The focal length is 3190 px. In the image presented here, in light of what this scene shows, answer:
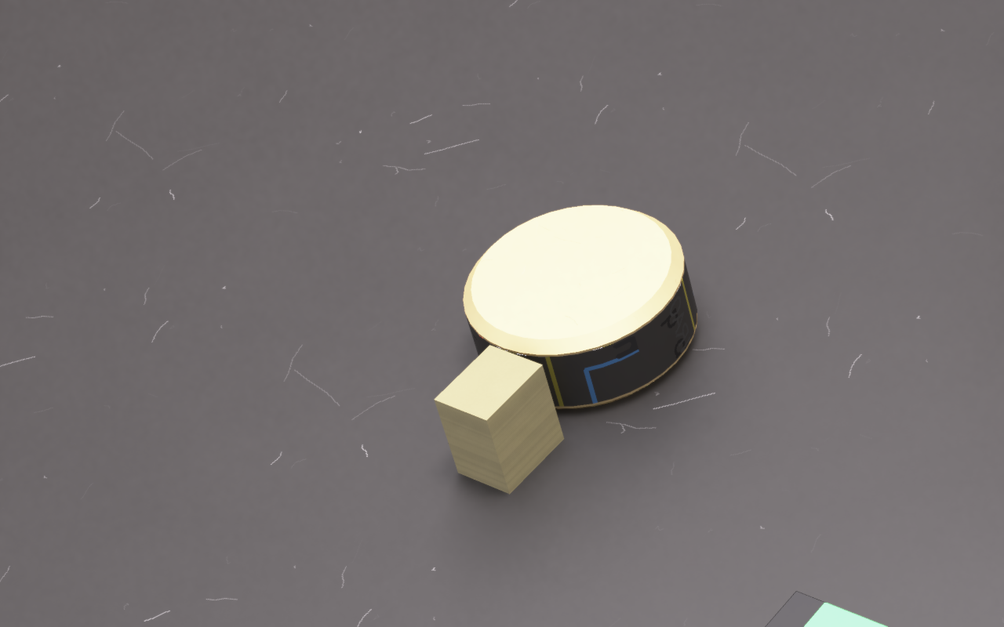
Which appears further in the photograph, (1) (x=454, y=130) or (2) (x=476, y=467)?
(1) (x=454, y=130)

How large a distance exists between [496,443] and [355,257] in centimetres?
16.9

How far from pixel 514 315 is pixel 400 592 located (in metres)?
0.117

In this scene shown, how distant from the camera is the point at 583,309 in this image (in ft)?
3.861

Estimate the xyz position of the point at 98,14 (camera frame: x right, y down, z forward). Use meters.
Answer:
(-0.187, -0.139, 1.476)

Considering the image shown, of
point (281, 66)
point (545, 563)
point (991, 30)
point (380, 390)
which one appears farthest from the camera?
point (281, 66)

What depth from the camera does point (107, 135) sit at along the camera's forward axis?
139.8cm

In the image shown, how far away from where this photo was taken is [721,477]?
1143mm

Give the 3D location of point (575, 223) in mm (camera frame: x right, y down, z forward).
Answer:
(28, -34, 1217)

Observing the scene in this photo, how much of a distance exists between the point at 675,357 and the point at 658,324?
0.020m

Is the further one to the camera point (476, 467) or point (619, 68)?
point (619, 68)

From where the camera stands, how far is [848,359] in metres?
1.175

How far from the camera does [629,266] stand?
3.902 feet

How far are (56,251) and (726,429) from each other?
33.1 centimetres

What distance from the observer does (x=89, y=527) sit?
120.2 centimetres

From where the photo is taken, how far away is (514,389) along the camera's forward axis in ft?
3.767

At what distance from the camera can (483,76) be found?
1.367 metres
